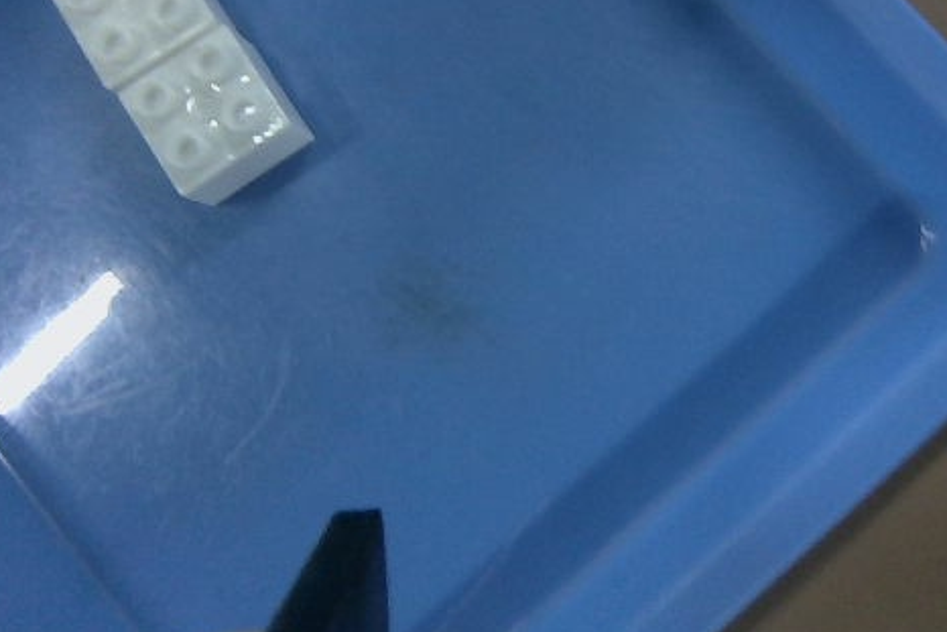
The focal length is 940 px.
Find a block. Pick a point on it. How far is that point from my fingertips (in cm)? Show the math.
Where the fingertips would meet: pixel (669, 533), depth ~ 16.0 cm
Block: pixel (198, 90), depth ~ 23.4 cm
Ahead = object depth - fingertip depth = 23.4 - 16.0 = 7.4 cm
Right of the fingertips ~ -11.3 cm
Down from the fingertips ~ -8.3 cm
Distance = sqrt(ahead**2 + right**2 + down**2) = sqrt(7.4**2 + (-11.3)**2 + (-8.3)**2) = 15.9 cm
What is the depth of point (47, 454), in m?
0.237
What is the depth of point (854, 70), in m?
0.224
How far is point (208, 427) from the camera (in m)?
0.237
